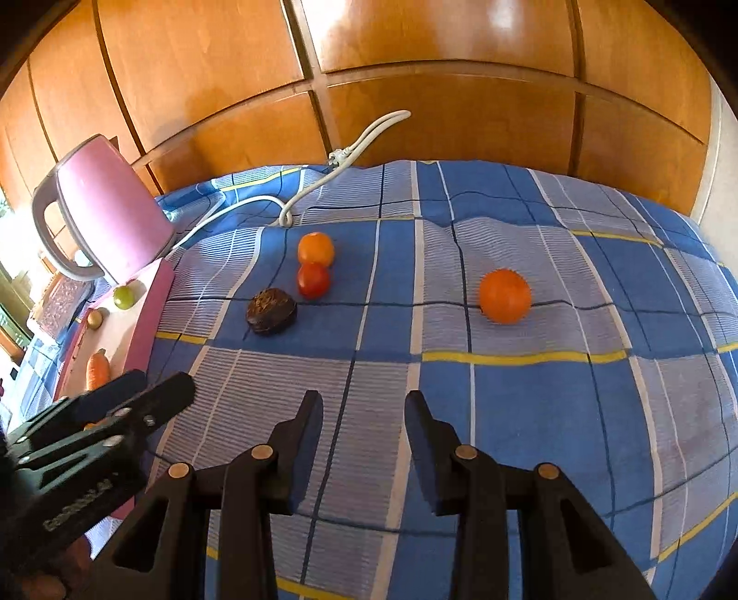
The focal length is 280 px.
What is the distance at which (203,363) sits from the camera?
20.5 cm

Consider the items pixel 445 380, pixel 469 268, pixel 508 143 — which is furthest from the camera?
pixel 508 143

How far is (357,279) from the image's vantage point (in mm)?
237

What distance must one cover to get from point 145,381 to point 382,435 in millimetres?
160

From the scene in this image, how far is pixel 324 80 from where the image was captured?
0.286 m

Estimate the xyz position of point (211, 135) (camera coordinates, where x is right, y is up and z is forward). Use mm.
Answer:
(-254, 312, 349)

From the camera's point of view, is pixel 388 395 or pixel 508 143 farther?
pixel 508 143

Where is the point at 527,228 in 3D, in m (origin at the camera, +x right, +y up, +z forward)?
(0.164, 0.094, 0.239)

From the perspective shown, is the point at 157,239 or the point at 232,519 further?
the point at 157,239

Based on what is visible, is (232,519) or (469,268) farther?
(469,268)

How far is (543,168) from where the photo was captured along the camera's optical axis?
325mm

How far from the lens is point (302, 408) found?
10.3cm

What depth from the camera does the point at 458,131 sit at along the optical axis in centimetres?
31.8

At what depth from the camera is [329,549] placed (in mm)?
112

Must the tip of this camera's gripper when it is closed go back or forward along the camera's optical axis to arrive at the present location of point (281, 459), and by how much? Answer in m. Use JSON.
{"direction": "back", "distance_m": 0.055}

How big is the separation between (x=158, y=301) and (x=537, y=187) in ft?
1.548

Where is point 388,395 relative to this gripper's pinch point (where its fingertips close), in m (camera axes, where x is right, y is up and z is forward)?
(0.014, -0.009, 0.039)

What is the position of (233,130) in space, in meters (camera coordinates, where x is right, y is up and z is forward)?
(-0.209, 0.308, 0.345)

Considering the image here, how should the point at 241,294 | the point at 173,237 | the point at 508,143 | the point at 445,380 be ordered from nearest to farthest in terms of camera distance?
the point at 445,380
the point at 241,294
the point at 508,143
the point at 173,237

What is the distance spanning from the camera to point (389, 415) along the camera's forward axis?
0.524ft

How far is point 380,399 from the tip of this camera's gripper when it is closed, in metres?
0.041

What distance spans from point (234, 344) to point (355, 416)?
11.9cm

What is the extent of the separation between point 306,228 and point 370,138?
0.113 m

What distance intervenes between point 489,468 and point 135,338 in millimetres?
283

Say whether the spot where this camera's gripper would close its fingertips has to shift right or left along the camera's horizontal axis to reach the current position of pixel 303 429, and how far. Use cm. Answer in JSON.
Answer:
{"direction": "left", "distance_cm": 2.1}

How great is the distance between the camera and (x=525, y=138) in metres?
0.298

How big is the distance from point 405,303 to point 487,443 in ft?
0.388
